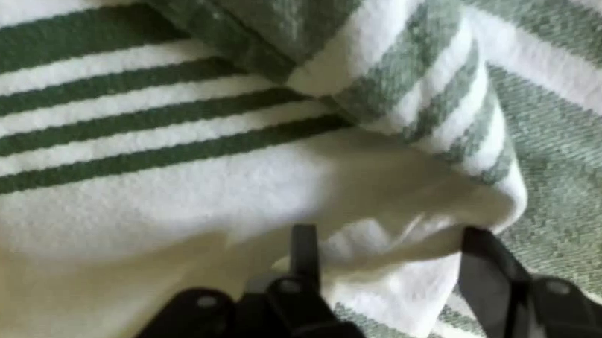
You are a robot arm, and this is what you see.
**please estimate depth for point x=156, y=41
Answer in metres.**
Maybe 0.157 metres.

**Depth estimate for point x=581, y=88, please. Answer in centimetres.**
The camera is 16.5 centimetres from point x=581, y=88.

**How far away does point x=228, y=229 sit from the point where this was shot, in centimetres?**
That's 17.6 centimetres.

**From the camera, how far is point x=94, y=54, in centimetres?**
About 15.5 centimetres.

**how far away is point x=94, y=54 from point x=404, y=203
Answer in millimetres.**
My estimate is 101 millimetres.

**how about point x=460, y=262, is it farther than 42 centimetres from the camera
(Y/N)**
N

